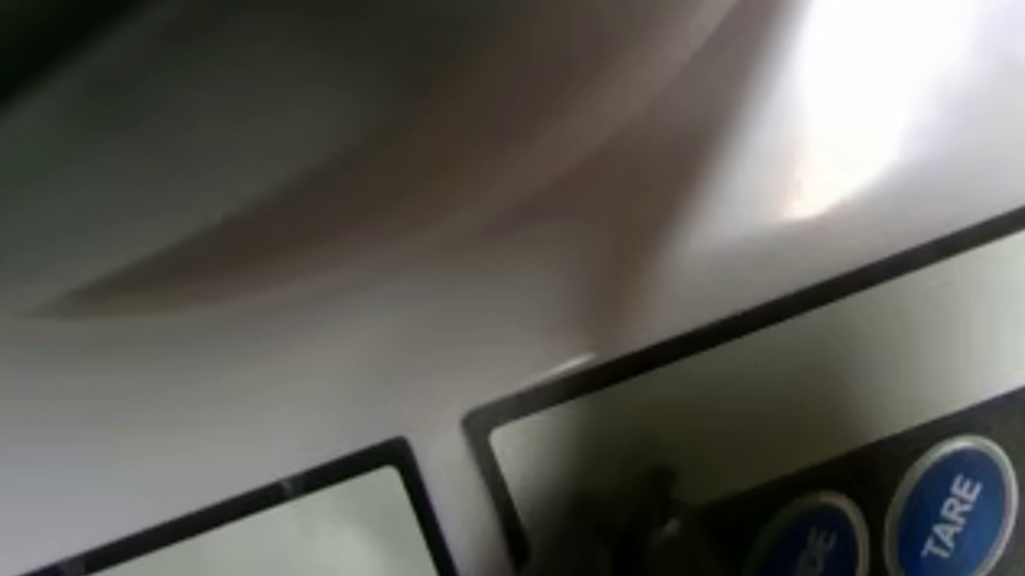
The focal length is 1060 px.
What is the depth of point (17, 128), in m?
0.086
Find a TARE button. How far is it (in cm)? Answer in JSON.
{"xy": [951, 502], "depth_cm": 9.6}
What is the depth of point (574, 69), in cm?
9.7
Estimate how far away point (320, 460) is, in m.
0.098
